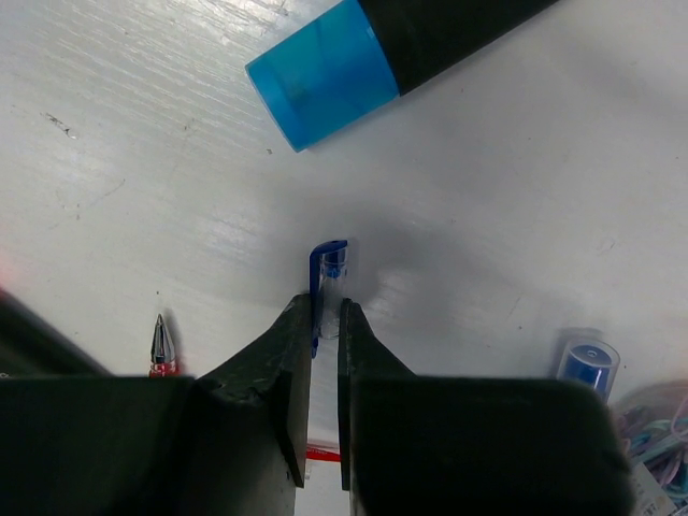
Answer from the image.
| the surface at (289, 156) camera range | 12.9 centimeters. |
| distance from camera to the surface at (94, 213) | 13.5 centimeters. |
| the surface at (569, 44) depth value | 11.7 centimeters. |
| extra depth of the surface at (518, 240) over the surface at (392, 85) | 3.6 centimeters. |
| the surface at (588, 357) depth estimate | 14.8 centimeters. |
